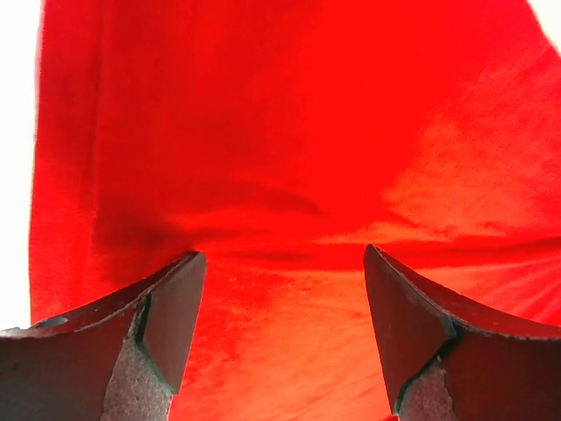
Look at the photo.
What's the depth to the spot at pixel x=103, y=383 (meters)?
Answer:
0.068 m
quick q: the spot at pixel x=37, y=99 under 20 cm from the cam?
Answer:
yes
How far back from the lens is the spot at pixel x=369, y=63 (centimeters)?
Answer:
12.6 cm
